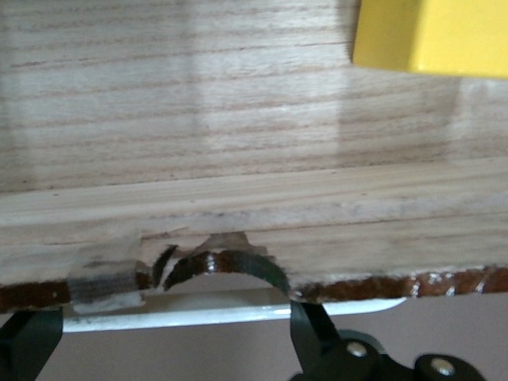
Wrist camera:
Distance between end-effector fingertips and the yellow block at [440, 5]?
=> Close to 14.4 cm.
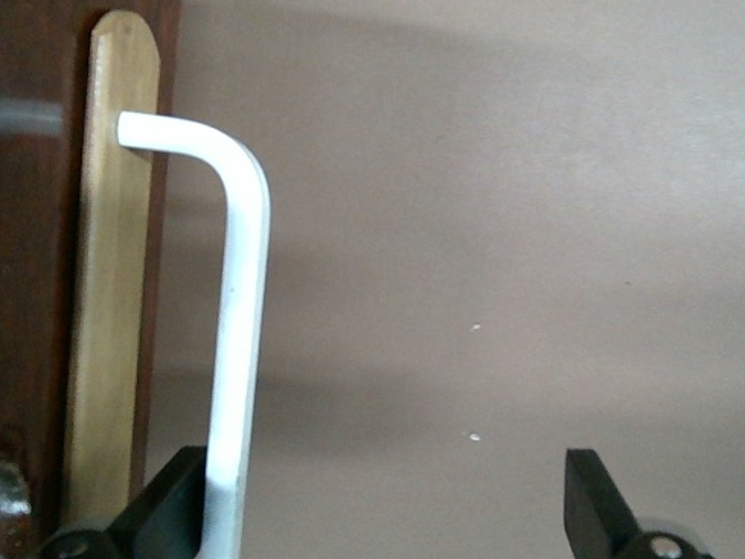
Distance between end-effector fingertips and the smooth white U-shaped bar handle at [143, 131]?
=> Close to 11.0 cm.
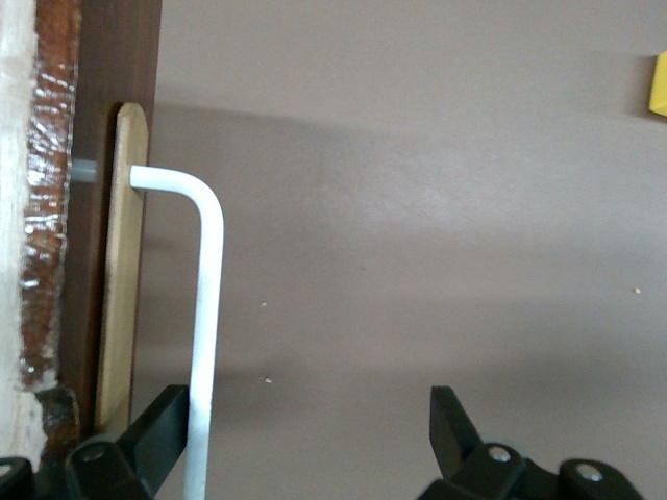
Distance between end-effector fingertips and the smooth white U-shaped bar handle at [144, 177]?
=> Close to 10.8 cm.
